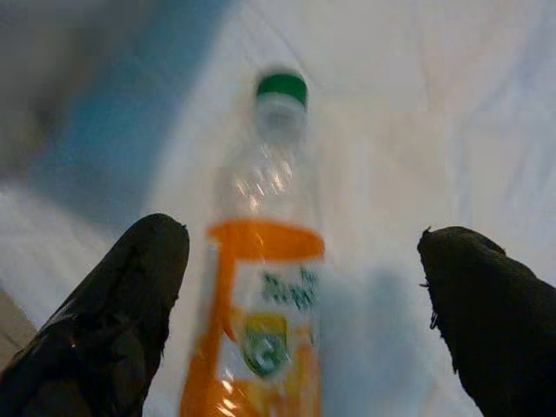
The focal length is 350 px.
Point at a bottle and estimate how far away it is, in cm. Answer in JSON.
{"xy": [254, 365], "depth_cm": 13.1}
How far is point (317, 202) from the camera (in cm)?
18.2
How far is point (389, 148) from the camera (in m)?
0.194
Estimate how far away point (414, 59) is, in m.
0.209
